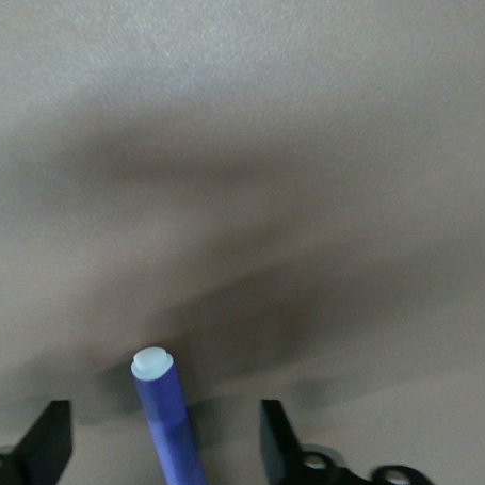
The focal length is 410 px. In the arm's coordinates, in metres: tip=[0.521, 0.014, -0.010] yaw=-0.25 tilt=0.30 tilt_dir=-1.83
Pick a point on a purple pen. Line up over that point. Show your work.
Purple pen: pixel (173, 432)
Where the gripper would land: (165, 416)
Offset right in the image ≈ 0.004 m
Offset up in the image ≈ 0.004 m
Image right, in the arm's axes = (cos(yaw), sin(yaw)) = (cos(-0.25), sin(-0.25)) = (0.969, -0.247)
Image up, in the arm's axes = (-sin(yaw), cos(yaw)) = (0.247, 0.969)
Move = offset right × image right + offset up × image up = 0.004 × (0.969, -0.247) + 0.004 × (0.247, 0.969) = (0.005, 0.003) m
Goal = tip + move = (0.521, 0.014) + (0.005, 0.003) = (0.526, 0.017) m
Length of the move = √(0.005² + 0.003²) = 0.006 m
Lined up before the move (within 0.02 m)? 0.006 < 0.02, so yes
